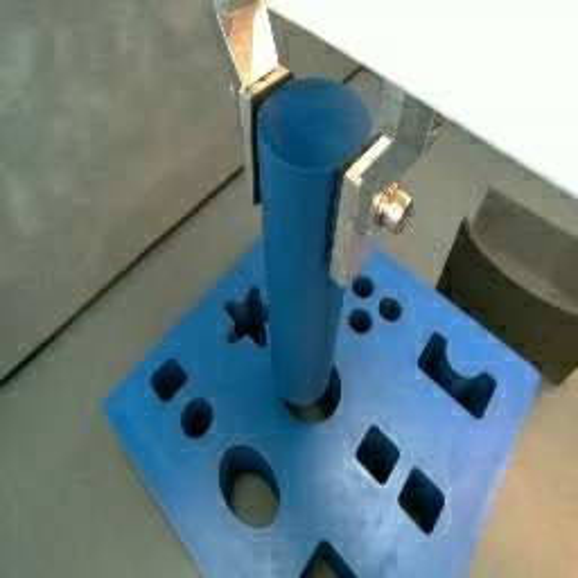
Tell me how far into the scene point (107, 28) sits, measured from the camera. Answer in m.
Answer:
It's about 0.352 m away.
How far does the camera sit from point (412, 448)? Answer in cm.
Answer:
Point (412, 448) sits about 23.2 cm away.
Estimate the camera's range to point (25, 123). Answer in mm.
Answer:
Maybe 314 mm.
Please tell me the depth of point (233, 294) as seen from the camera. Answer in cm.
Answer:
Around 29.4 cm.
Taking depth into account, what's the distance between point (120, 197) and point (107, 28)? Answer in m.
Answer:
Approximately 0.127 m.
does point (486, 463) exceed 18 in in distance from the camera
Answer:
no
